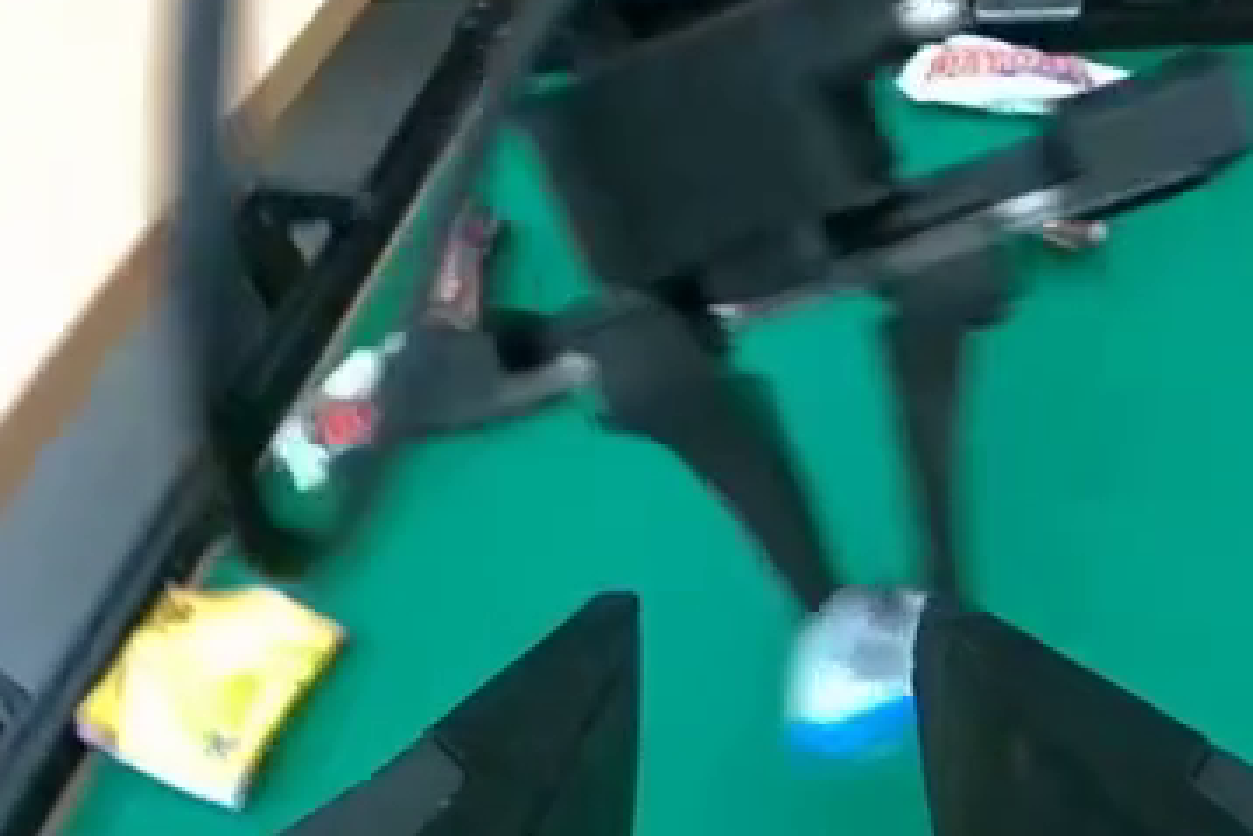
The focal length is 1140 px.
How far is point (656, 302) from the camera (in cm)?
22.9
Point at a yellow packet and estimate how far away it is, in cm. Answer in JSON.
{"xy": [225, 652], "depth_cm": 39.1}
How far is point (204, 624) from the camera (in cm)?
40.1
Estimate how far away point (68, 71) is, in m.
0.75
